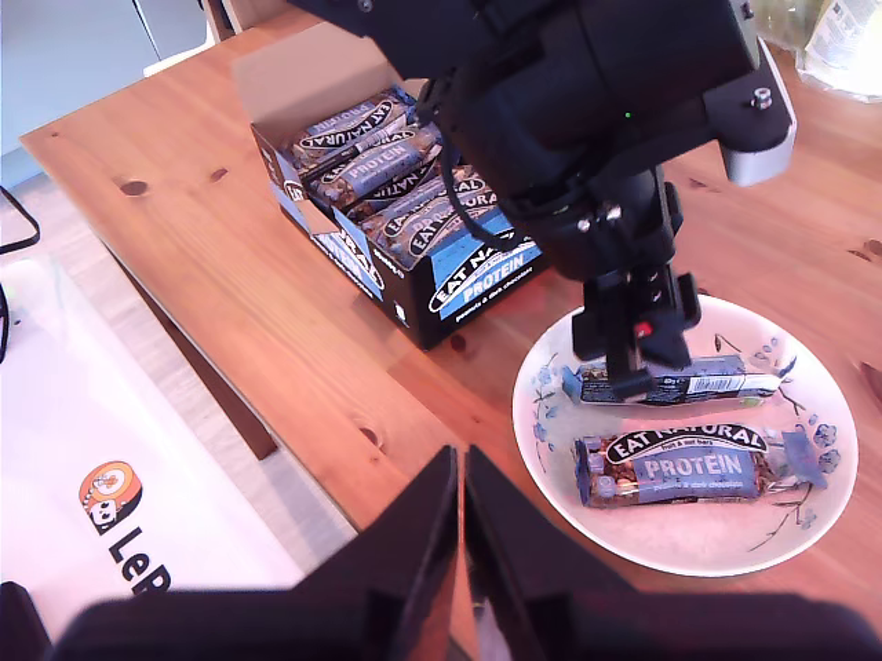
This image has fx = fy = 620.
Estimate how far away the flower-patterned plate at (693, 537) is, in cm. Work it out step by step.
True size ≈ 18.9 cm
Opposite edges: (524, 460), (852, 419)
Size in pixels = sqrt((852 - 524)^2 + (460 - 419)^2) = 331 px
Distance from the camera = focal length * true size / size in pixels = 620 * 18.9 / 331 = 35.4 cm
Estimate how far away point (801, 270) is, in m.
0.48
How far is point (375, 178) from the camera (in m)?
0.51
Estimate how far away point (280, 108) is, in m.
0.53
